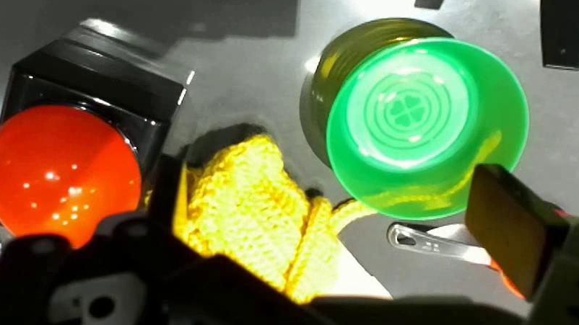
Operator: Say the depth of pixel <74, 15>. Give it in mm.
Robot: 335
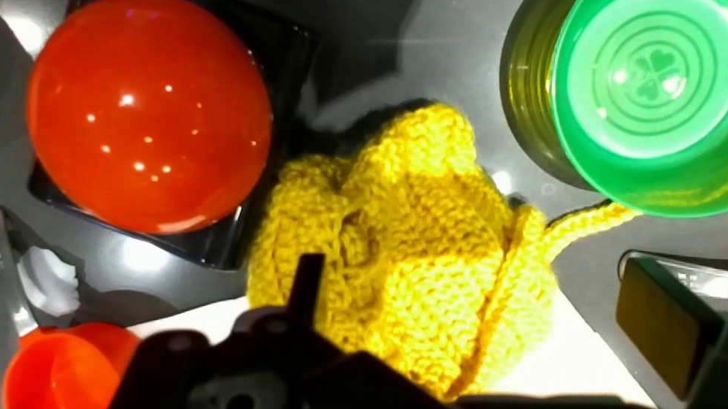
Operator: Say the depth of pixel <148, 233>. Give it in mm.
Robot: 213
